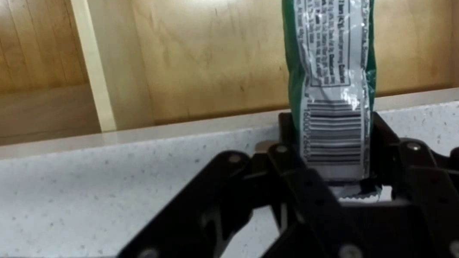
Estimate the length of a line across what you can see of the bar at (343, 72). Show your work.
Real size ≈ 3.9 cm
Edges: (288, 72), (375, 72)
Size in pixels = 375 - 288 = 87 px
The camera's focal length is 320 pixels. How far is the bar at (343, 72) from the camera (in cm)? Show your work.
Distance from the camera = focal length · real size / size in pixels = 320 · 3.9 / 87 = 14.3 cm
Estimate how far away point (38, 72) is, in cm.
103.6
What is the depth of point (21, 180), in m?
0.207
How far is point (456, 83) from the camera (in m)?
0.352
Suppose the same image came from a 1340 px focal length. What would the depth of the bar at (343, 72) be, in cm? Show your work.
Distance from the camera = focal length · real size / size in pixels = 1340 · 3.9 / 87 = 60.1 cm
